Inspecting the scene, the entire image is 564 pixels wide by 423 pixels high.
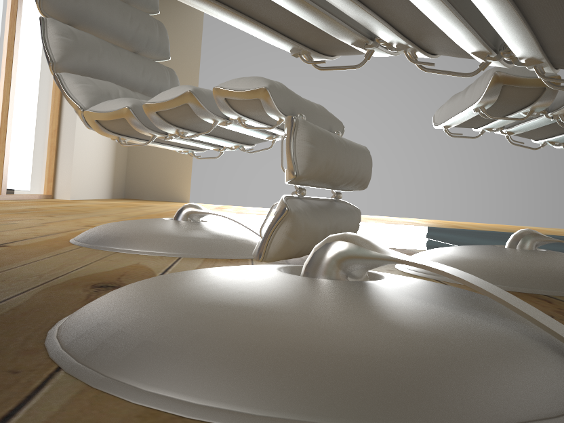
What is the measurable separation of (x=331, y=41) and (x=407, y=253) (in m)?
1.13

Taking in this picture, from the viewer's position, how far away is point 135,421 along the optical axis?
14.7 inches

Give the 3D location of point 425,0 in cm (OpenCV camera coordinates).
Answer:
(13, -19, 52)

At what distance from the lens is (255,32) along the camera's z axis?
752mm

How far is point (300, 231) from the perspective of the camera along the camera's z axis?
1.19 meters

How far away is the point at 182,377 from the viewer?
413 millimetres

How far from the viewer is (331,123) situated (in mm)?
1567

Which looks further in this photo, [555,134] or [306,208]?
[555,134]

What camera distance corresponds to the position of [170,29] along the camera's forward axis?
22.6ft

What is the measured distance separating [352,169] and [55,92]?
3883 millimetres

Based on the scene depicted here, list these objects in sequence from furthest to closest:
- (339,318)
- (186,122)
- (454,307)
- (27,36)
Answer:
1. (27,36)
2. (186,122)
3. (454,307)
4. (339,318)

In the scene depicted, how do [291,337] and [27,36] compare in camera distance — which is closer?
[291,337]

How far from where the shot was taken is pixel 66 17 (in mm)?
1481

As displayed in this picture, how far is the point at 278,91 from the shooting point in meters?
1.22

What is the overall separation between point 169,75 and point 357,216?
708 mm

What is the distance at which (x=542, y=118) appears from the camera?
1229mm

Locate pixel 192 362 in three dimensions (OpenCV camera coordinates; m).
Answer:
(-0.06, 0.10, 0.42)

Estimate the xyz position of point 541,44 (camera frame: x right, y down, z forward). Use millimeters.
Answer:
(267, -172, 602)

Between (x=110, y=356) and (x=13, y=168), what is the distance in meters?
3.92

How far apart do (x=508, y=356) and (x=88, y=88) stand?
3.80 feet

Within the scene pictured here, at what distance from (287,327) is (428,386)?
11 cm

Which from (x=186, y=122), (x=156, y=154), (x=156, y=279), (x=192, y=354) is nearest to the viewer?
(x=192, y=354)

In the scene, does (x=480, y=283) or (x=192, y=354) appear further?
(x=480, y=283)
